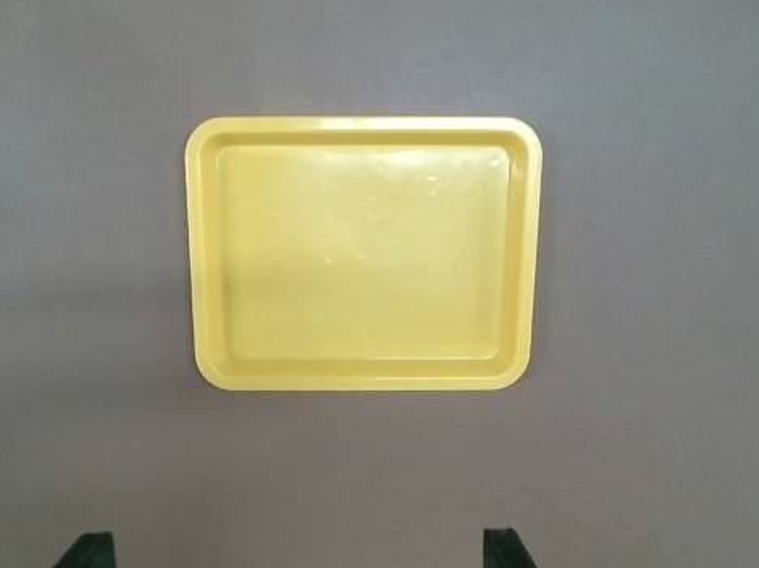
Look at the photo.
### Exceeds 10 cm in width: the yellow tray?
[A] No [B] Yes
B

